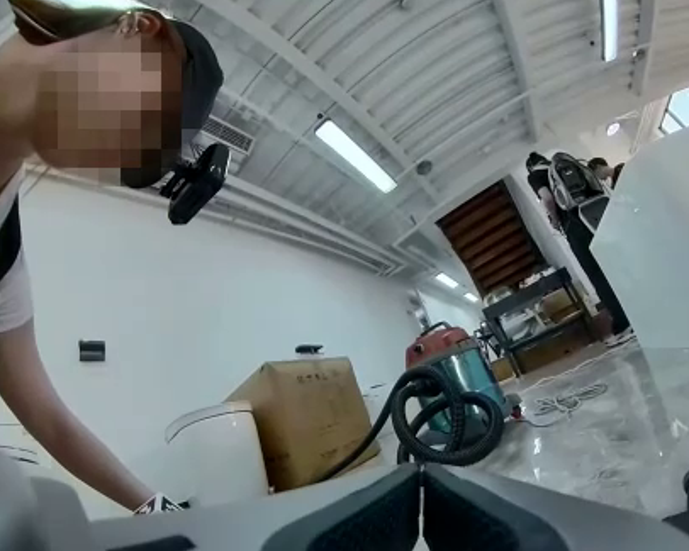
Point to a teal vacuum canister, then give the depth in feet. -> column 472, row 367, 2.4 ft
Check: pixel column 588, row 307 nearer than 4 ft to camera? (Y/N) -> N.
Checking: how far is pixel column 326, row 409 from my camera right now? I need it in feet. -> About 4.1 ft from the camera.
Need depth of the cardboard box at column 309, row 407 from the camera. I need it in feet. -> The camera is 3.9 ft from the cardboard box at column 309, row 407.
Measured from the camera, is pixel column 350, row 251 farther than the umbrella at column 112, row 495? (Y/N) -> No umbrella in view, so I can't say.
